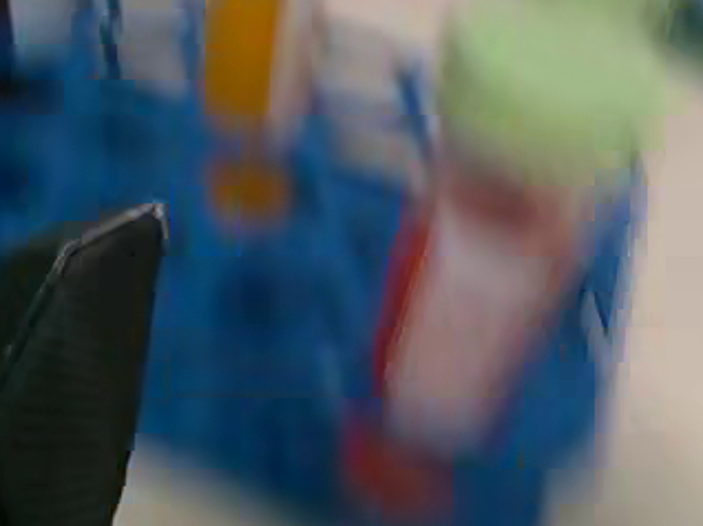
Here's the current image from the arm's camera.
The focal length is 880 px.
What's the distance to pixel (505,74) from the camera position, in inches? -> Around 4.5in.
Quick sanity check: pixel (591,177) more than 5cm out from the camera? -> Yes.
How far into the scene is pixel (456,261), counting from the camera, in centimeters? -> Around 13.5cm.
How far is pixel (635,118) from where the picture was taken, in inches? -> Around 4.5in.
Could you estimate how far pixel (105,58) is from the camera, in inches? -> Around 9.6in.
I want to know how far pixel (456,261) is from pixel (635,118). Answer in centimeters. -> Around 3.5cm.
